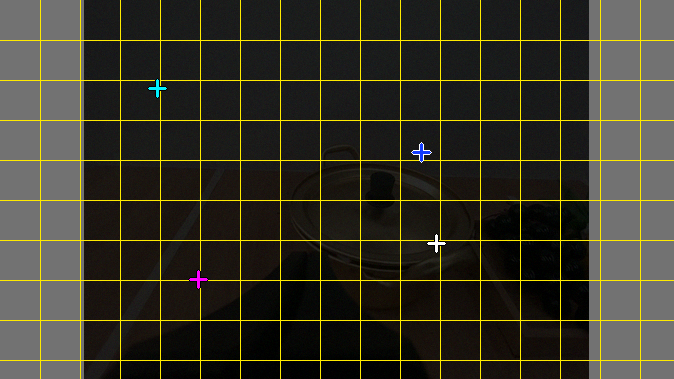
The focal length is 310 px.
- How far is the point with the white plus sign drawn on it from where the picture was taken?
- 25.1cm
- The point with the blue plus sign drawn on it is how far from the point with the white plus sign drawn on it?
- 26.6cm
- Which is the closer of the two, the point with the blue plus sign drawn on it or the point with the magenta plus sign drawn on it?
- the point with the magenta plus sign drawn on it
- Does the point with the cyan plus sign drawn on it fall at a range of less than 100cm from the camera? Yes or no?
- yes
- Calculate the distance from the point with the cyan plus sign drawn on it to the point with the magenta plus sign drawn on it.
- 28.6cm
